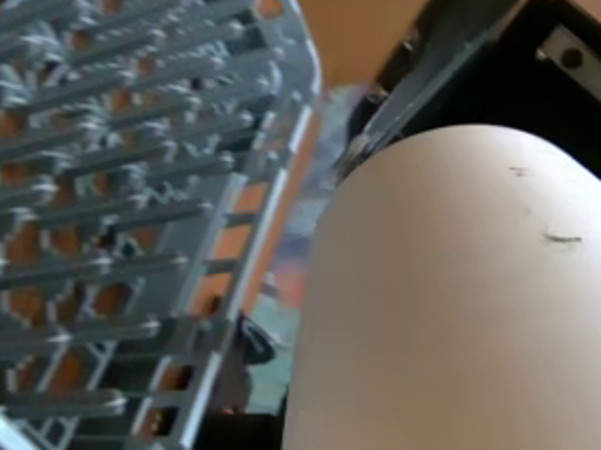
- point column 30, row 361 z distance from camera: 0.418 meters
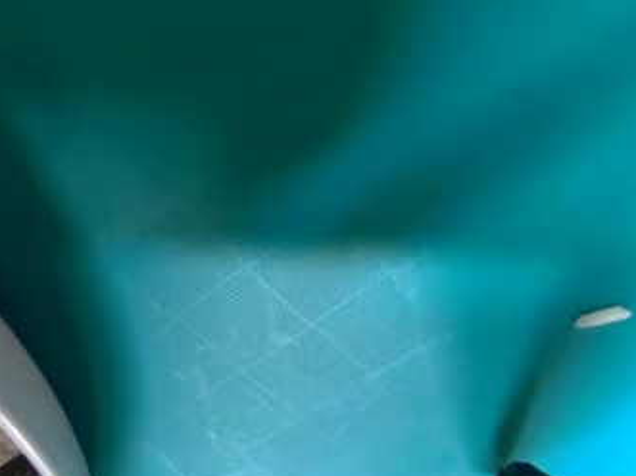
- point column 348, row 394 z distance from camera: 0.090 meters
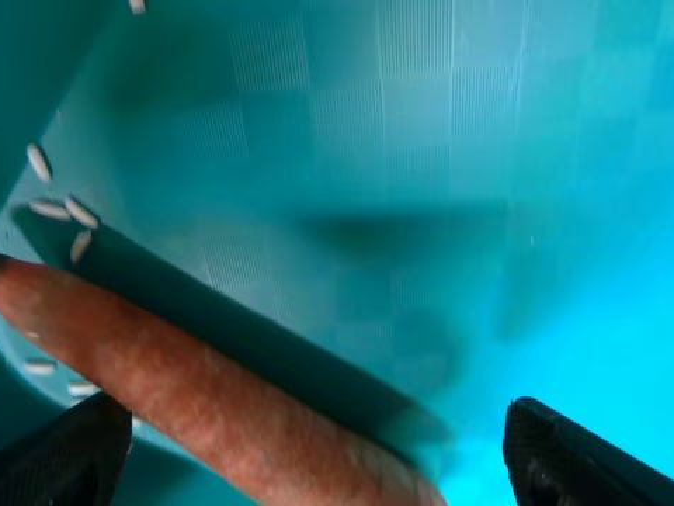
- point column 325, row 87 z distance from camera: 0.080 meters
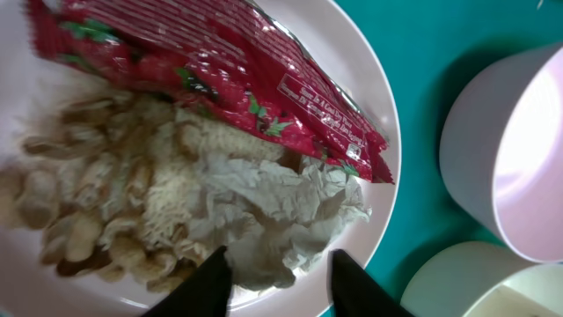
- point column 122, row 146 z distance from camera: 0.117 meters
